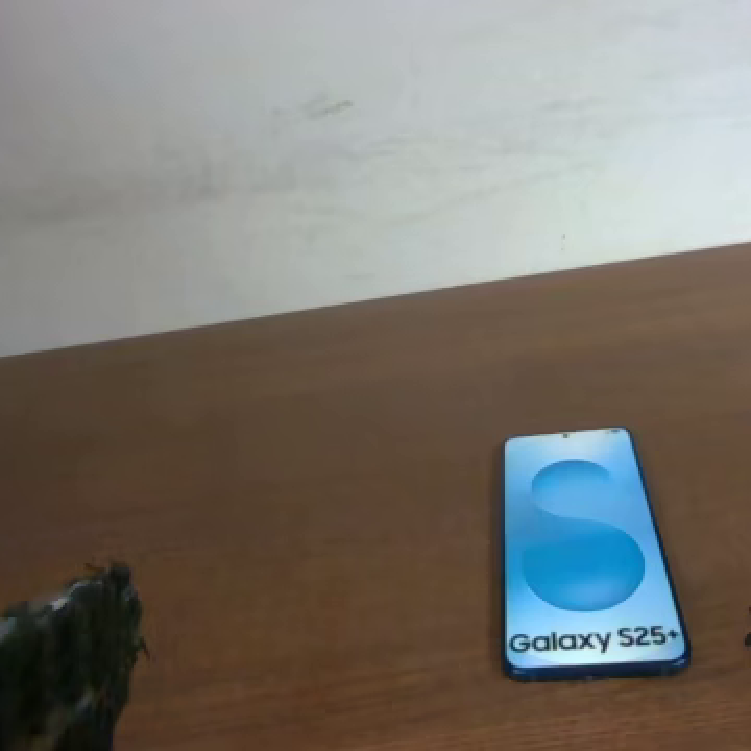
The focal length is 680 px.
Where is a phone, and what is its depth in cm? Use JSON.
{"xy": [595, 626], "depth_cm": 28.6}
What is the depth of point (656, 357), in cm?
47.0
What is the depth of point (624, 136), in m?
0.566
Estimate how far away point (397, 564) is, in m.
0.336
